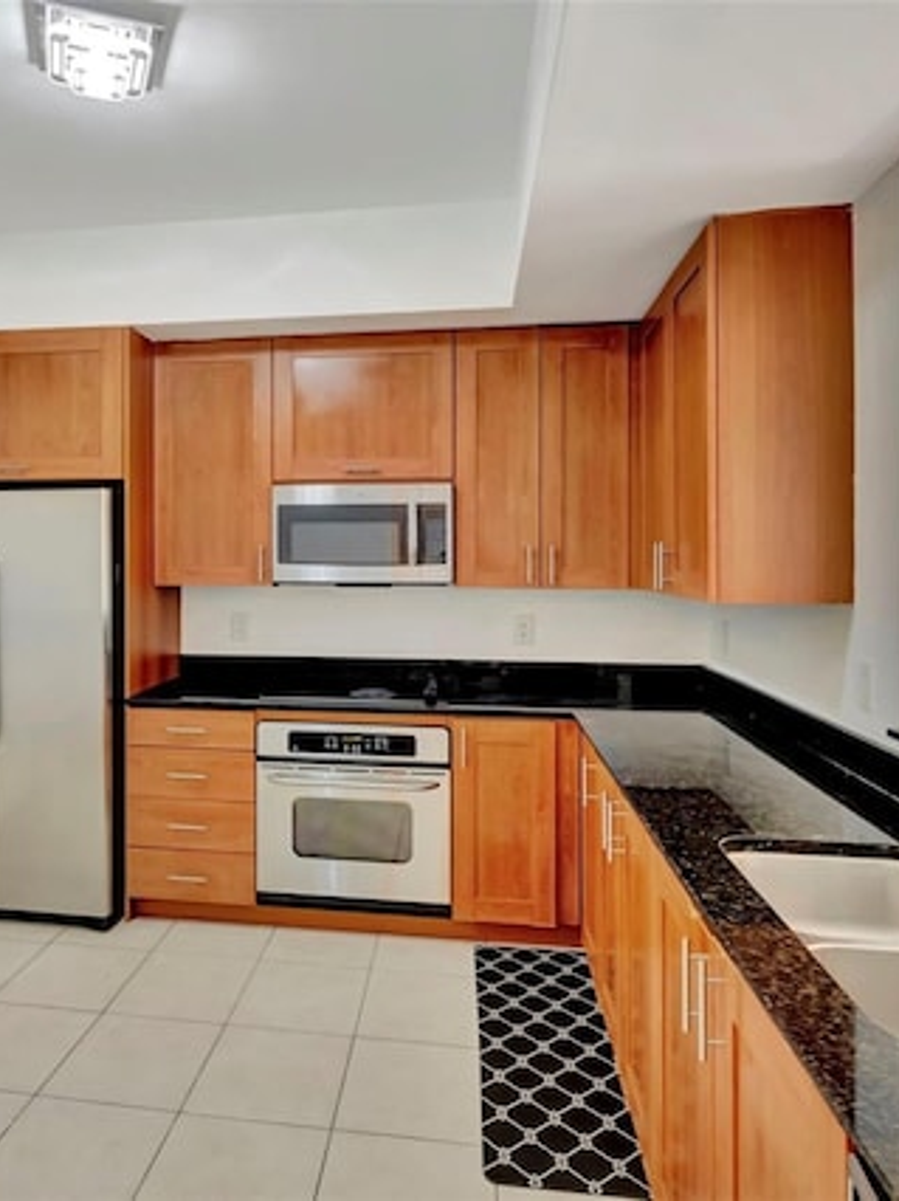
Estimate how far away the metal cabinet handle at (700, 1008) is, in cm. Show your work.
Edges: (700, 954), (700, 1062)
True span ≈ 17.6 cm
Apparent span = 1062 - 954 = 108 px
Focal length ≈ 870 px
Distance from the camera = focal length × true span / apparent span = 870 × 17.6 / 108 = 141.8 cm
